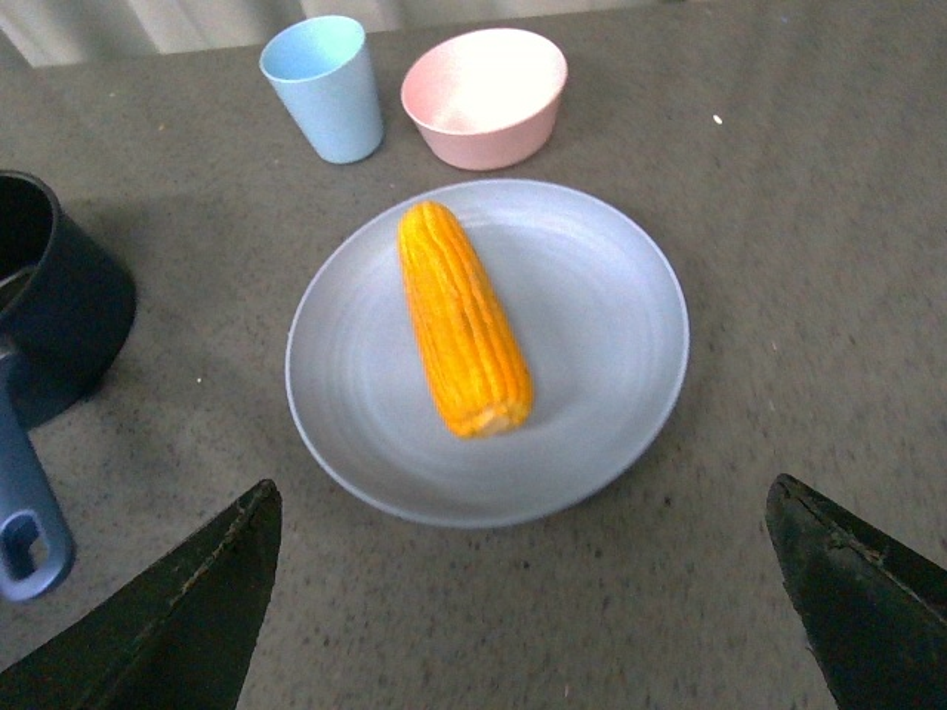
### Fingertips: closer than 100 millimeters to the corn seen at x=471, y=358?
no

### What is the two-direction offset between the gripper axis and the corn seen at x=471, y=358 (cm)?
left: 1.0 centimeters / down: 7.6 centimeters

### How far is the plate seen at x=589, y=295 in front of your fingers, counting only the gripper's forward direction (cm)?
about 25.1 centimeters

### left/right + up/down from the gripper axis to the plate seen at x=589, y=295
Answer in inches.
right: 2.4 inches / down: 2.9 inches

